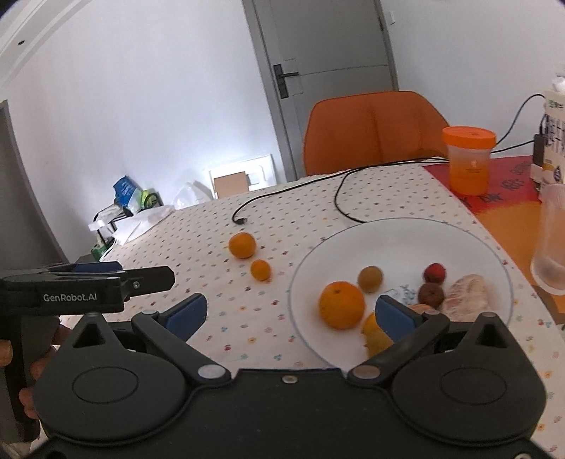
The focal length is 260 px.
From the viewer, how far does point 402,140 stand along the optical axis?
0.713 meters

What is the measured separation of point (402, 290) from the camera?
243 millimetres

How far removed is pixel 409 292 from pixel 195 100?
178.7 centimetres

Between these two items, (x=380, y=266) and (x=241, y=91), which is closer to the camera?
(x=380, y=266)

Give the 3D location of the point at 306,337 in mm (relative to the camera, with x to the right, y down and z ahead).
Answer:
(13, 79, 188)

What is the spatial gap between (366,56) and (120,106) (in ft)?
5.862

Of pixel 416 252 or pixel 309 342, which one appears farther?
pixel 416 252

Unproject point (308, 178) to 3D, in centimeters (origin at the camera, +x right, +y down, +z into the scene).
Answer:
(4.1, -12.6, 59.6)

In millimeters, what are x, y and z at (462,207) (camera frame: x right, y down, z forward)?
(257, -38, 332)

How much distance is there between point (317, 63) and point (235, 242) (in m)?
1.547

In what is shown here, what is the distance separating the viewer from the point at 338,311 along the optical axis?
20.9cm

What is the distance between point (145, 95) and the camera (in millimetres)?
1487

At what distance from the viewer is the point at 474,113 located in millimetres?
796

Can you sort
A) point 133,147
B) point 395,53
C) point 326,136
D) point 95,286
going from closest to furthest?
1. point 95,286
2. point 326,136
3. point 395,53
4. point 133,147

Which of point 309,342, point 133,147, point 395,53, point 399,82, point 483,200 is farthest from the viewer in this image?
point 133,147

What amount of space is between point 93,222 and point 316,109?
1923 millimetres

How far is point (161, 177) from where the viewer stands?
180.8cm

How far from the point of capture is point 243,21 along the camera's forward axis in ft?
4.159

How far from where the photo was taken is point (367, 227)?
298 mm

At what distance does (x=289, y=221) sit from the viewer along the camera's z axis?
43.4 centimetres

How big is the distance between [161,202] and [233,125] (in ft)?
2.733

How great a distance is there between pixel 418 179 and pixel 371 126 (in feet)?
1.137

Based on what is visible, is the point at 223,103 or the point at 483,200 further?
the point at 223,103
